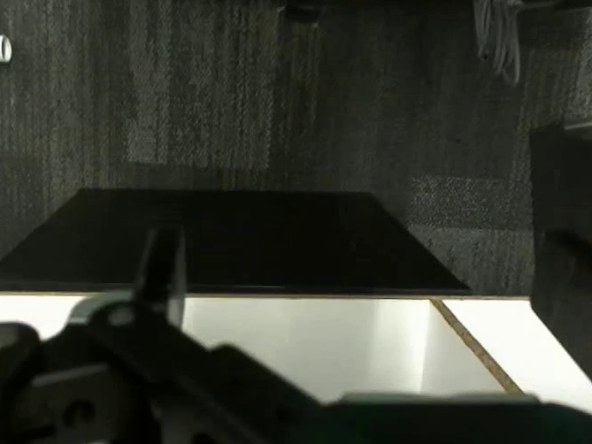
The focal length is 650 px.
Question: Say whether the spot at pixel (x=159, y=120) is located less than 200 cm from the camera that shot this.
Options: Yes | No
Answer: Yes

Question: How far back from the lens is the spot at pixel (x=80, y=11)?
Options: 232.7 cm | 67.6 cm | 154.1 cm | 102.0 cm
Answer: 102.0 cm

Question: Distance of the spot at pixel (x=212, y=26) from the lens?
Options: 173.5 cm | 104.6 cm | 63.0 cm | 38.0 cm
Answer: 104.6 cm

